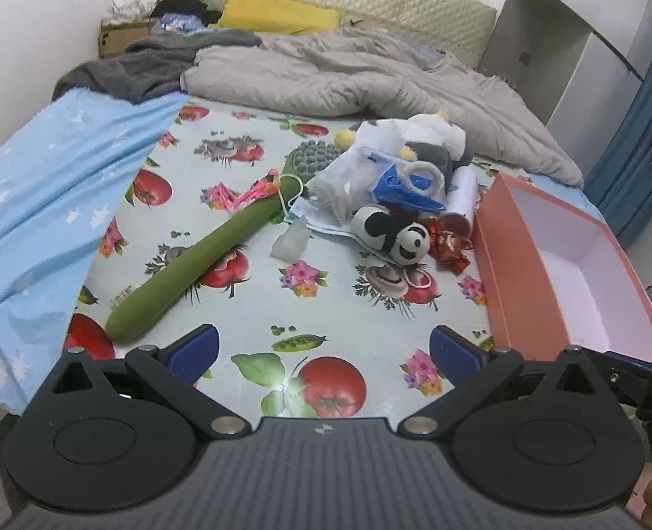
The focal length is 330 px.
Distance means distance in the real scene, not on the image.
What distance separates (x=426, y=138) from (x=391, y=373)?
0.387 m

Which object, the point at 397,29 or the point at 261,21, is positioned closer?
the point at 261,21

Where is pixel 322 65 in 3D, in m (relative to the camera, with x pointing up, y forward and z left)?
(0.551, 0.784, 0.011)

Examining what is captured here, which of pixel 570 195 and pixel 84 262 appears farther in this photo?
pixel 570 195

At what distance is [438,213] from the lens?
46.7cm

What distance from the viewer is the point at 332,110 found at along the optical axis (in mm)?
675

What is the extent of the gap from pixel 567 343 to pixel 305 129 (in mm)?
586

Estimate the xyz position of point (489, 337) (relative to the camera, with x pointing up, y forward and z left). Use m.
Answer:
(-0.099, 0.392, -0.219)

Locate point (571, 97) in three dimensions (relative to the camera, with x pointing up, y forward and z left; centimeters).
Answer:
(103.8, 142.4, -156.0)

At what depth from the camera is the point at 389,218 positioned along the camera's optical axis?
1.330 ft

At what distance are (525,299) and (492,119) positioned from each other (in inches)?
25.58

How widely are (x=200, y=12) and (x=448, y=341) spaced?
77.21 inches

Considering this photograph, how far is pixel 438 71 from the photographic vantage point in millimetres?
993

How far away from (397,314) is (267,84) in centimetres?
59.1

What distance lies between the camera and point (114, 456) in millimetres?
44

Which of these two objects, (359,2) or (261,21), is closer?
(261,21)

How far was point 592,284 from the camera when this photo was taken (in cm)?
50.6

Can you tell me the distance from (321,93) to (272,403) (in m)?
0.650

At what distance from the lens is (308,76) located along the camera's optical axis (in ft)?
2.376

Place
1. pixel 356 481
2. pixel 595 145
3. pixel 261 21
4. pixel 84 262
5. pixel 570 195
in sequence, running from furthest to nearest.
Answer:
pixel 595 145 → pixel 261 21 → pixel 570 195 → pixel 84 262 → pixel 356 481

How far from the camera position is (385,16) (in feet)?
4.874

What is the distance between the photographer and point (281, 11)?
4.376ft

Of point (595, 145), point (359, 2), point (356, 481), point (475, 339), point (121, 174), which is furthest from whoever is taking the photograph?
point (595, 145)
